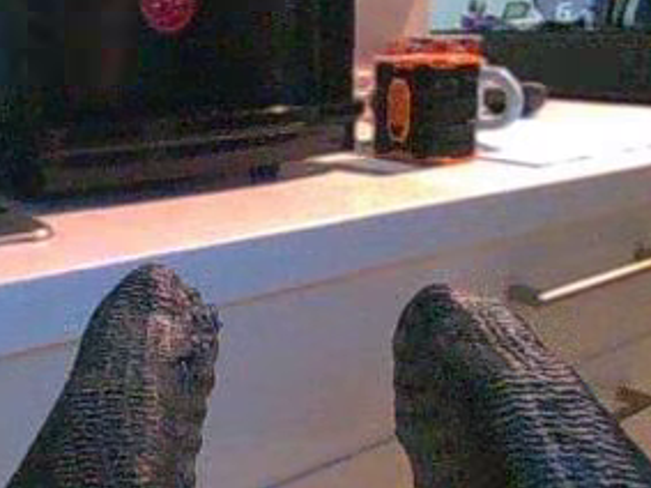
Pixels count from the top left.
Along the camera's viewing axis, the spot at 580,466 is 6.8 cm out.
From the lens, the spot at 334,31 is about 70.7 cm away.
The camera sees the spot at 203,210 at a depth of 53.9 cm.
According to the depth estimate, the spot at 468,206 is 61.2 cm from the camera.
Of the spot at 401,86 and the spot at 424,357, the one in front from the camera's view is the spot at 424,357.
